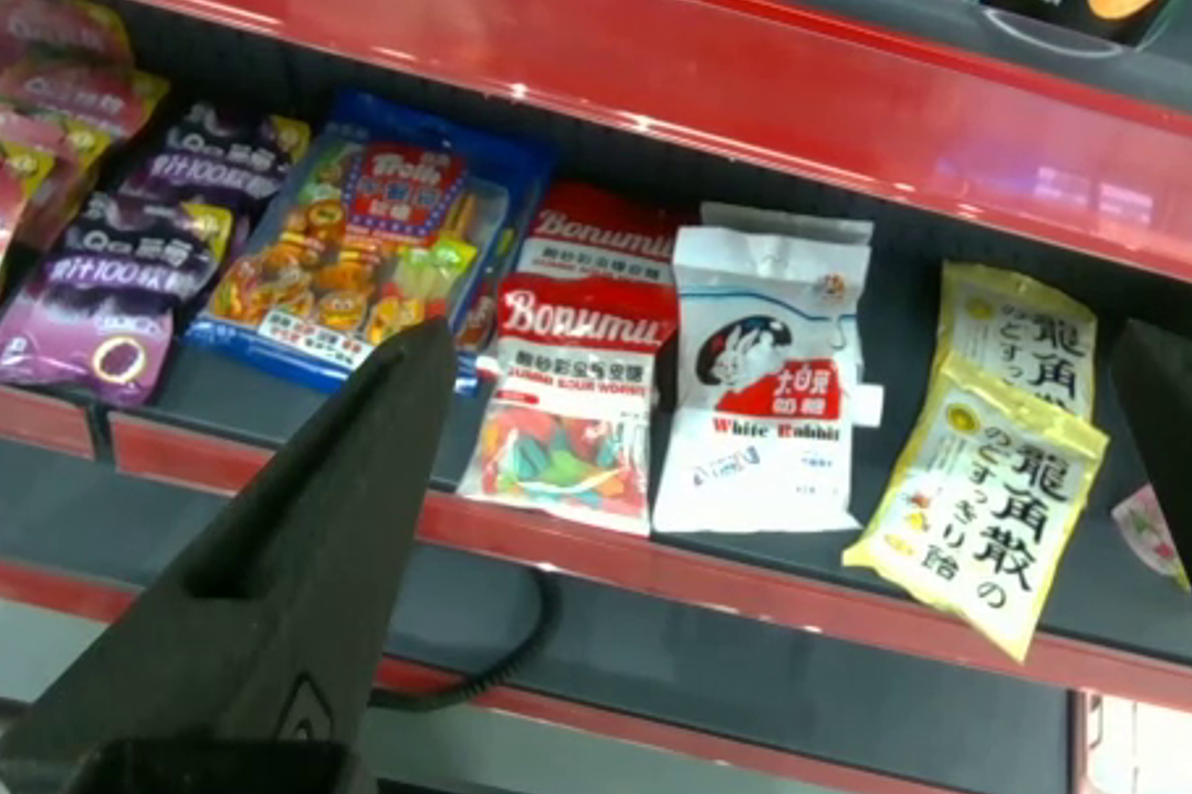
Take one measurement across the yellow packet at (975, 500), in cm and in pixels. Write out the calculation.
Actual size ≈ 12.9 cm
Edge pixels: (900, 462), (1065, 546)
Size in pixels = sqrt((1065 - 900)^2 + (546 - 462)^2) = 185 px
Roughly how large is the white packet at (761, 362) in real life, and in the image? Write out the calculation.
Actual size ≈ 21.4 cm
Edge pixels: (754, 530), (768, 236)
Size in pixels = sqrt((768 - 754)^2 + (530 - 236)^2) = 294 px
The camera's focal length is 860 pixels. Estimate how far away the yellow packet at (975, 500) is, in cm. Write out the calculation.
Distance from the camera = focal length * actual size / size in pixels = 860 * 12.9 / 185 = 60.0 cm
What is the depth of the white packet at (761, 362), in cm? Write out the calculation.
Distance from the camera = focal length * actual size / size in pixels = 860 * 21.4 / 294 = 62.6 cm
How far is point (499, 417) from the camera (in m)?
0.578
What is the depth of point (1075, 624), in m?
0.605
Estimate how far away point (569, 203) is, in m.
0.685
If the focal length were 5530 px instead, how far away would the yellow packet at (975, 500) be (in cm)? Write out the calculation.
Distance from the camera = focal length * actual size / size in pixels = 5530 * 12.9 / 185 = 385.6 cm
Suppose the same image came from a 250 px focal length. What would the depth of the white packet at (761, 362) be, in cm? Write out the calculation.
Distance from the camera = focal length * actual size / size in pixels = 250 * 21.4 / 294 = 18.2 cm
